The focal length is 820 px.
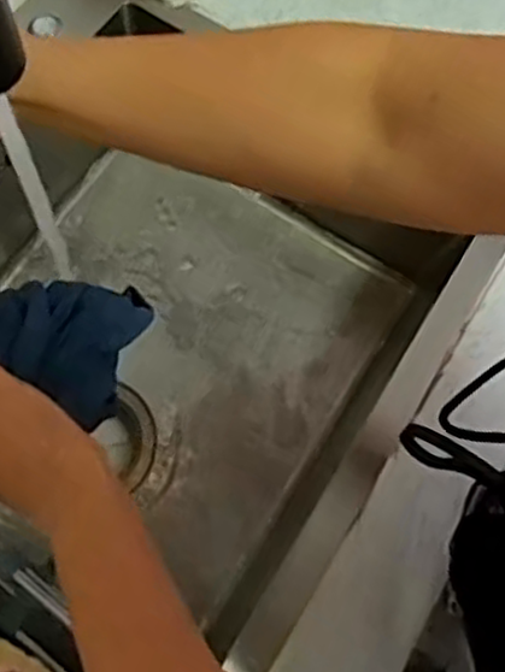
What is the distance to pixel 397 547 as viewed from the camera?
56.6 centimetres

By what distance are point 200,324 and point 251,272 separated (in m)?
0.075

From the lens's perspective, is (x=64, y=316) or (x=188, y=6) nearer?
(x=64, y=316)

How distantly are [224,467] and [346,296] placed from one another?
20.5 cm

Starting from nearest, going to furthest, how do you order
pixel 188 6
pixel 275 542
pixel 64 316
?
pixel 64 316, pixel 188 6, pixel 275 542

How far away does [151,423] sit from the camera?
2.565 ft

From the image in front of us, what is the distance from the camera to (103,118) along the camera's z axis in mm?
393

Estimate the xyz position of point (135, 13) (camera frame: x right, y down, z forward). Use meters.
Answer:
(-0.101, -0.279, 0.665)

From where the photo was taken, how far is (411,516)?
56.9 centimetres

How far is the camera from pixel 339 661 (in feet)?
1.806

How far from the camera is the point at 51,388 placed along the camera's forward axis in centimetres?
42.5

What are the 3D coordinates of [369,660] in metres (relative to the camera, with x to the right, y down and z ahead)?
(0.067, 0.191, 0.549)

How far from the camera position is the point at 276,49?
13.64 inches

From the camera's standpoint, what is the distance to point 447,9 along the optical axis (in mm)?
786

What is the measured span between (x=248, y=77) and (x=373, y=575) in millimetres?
343

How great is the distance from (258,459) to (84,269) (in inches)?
9.69

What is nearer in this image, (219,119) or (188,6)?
(219,119)

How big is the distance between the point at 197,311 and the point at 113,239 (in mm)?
113

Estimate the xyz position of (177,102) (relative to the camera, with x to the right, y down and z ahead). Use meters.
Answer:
(-0.035, -0.110, 0.372)

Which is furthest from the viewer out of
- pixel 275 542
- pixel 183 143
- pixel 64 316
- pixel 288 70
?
pixel 275 542

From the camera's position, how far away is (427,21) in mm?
800

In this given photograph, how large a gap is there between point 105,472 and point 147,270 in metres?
0.423
